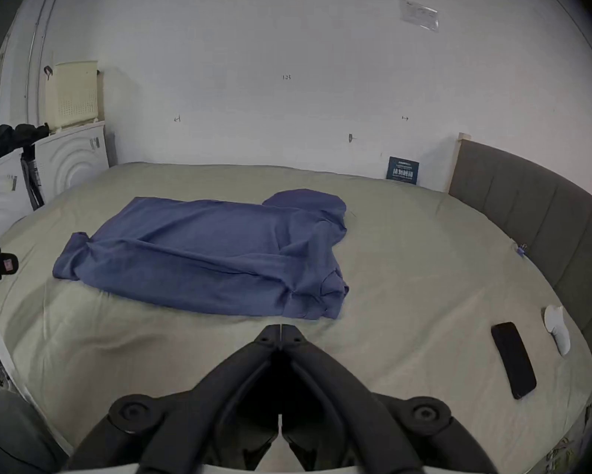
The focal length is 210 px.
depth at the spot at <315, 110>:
92cm
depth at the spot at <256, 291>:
30cm
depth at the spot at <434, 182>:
101cm
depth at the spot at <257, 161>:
108cm
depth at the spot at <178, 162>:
111cm
